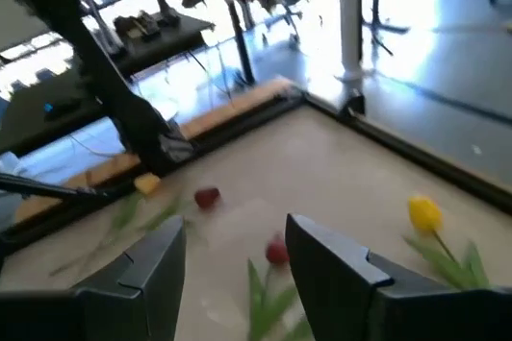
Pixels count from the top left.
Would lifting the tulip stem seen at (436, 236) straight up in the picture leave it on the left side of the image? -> no
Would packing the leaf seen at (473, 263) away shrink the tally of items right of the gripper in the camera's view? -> yes
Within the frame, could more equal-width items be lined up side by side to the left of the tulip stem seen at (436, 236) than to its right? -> yes
